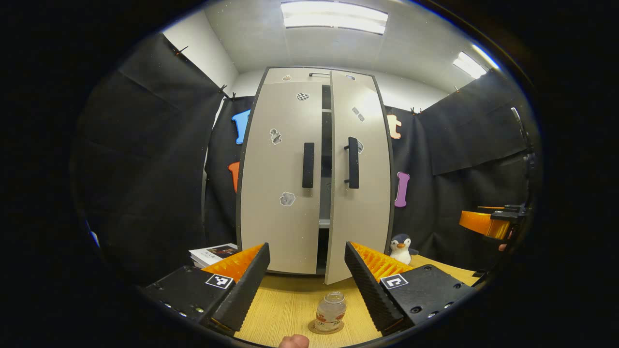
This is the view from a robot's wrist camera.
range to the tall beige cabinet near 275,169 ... 0.471 m
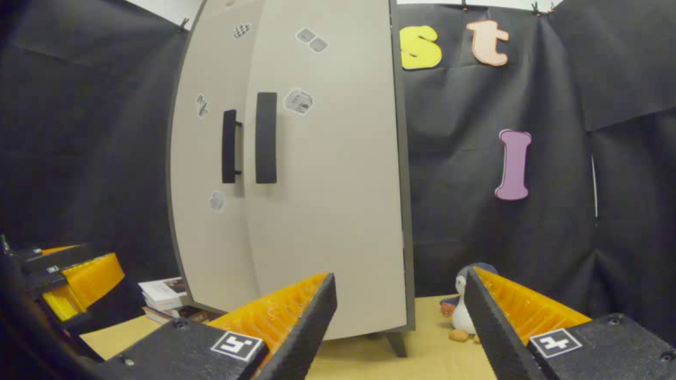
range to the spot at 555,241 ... 0.869 m
